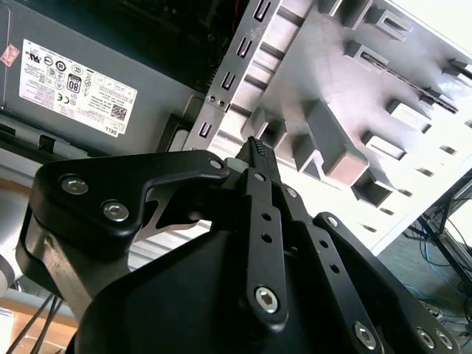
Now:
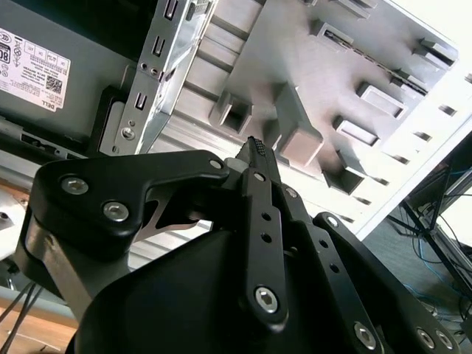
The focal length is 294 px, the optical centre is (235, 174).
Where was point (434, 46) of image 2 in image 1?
[466, 67]
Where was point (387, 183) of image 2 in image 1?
[411, 194]
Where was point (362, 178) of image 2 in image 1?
[390, 192]
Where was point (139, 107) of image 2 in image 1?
[203, 135]
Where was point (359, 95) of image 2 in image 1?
[389, 112]
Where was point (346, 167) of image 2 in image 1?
[376, 181]
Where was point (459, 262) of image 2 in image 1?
[467, 266]
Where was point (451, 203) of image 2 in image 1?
[459, 207]
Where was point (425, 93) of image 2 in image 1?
[455, 111]
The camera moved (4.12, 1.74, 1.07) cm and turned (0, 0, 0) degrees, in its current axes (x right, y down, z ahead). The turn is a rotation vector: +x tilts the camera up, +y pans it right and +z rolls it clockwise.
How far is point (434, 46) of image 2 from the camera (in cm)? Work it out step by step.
Match in image 1: (466, 67)
Lens distortion: small
With the camera's turn undone = (466, 67) rotated by (0, 0, 0) degrees = (466, 67)
Shift in x = 466 - 434 = 32 px
Pixels from centre = 466 - 235 = 231 px
Depth = (focal length * move right - pixels from centre * move ahead) / shift = (294 * 4.12 - 231 * 1.07) / 32 = (1211.28 - 247.17) / 32 = 964.11 / 32 = 30.1 cm
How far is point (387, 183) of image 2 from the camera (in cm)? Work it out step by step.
Match in image 1: (411, 194)
Lens distortion: small
With the camera's turn undone = (411, 194) rotated by (0, 0, 0) degrees = (411, 194)
Shift in x = 411 - 387 = 24 px
Pixels from centre = 411 - 235 = 176 px
Depth = (focal length * move right - pixels from centre * move ahead) / shift = (294 * 4.12 - 176 * 1.07) / 24 = (1211.28 - 188.32) / 24 = 1022.96 / 24 = 42.6 cm
